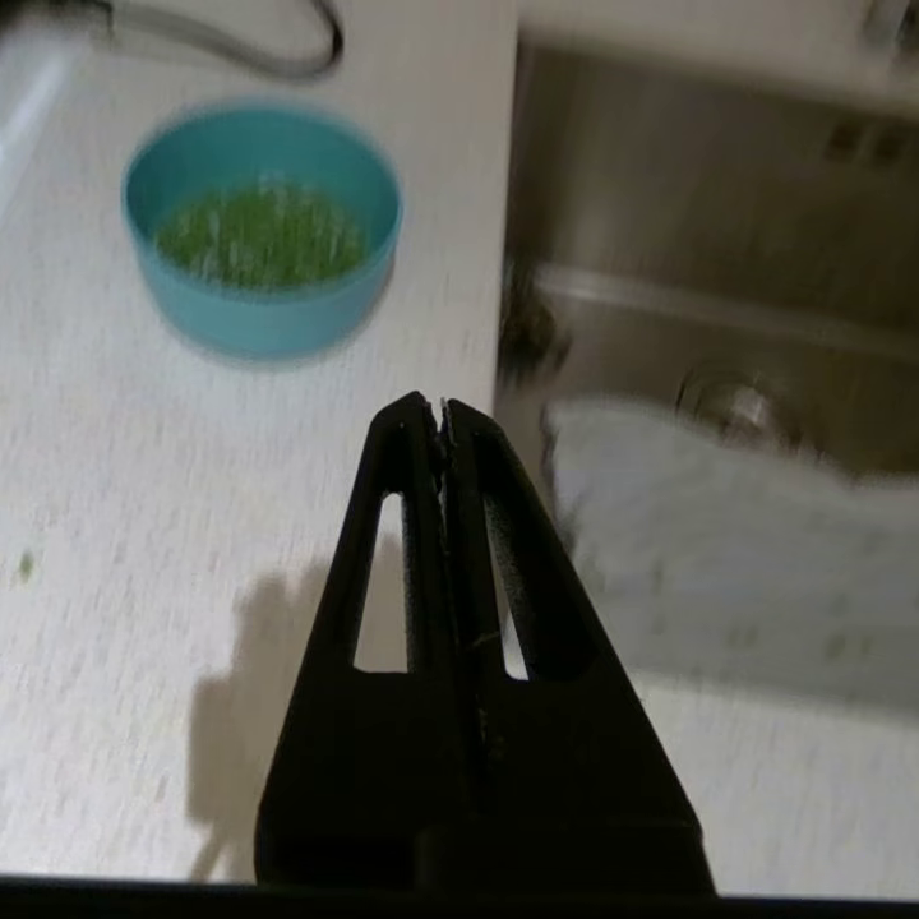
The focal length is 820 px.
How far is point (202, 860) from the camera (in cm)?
24.4
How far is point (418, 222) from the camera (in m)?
0.39
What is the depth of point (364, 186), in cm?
34.0
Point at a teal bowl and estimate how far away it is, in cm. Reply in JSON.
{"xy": [232, 144], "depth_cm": 34.0}
